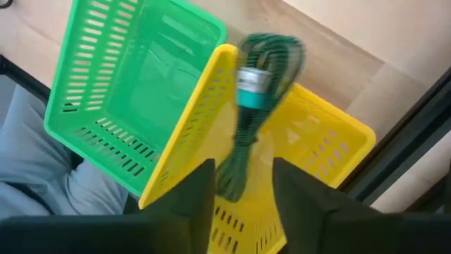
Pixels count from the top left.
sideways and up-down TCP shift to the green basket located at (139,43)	9.1 centimeters left / 5.5 centimeters up
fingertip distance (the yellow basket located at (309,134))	10.7 centimeters
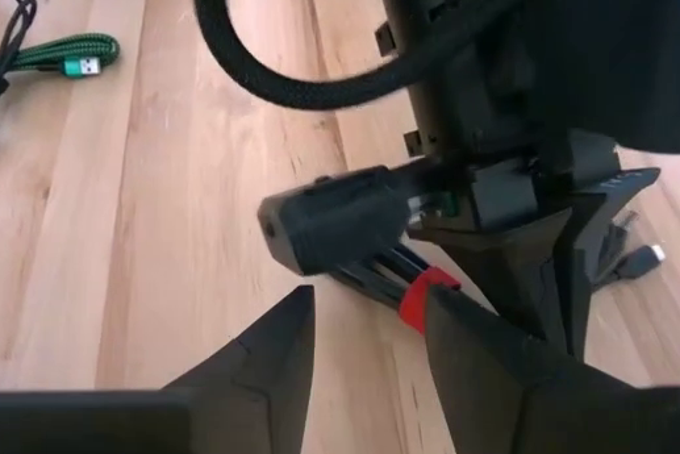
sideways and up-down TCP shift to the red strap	2.4 centimeters right / 4.2 centimeters down
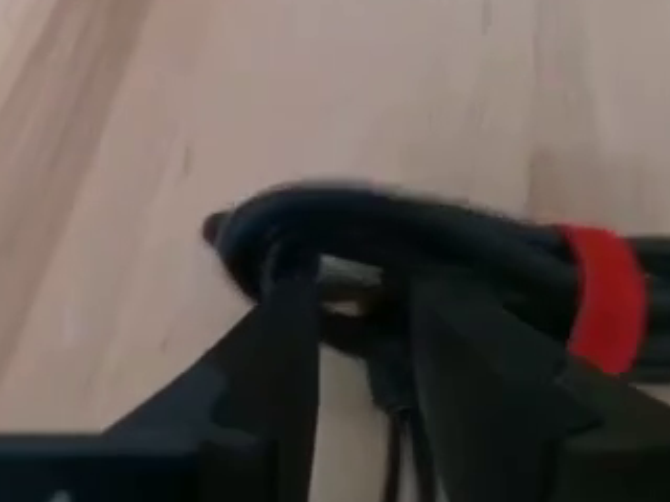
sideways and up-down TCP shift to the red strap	4.0 centimeters right / 0.6 centimeters down
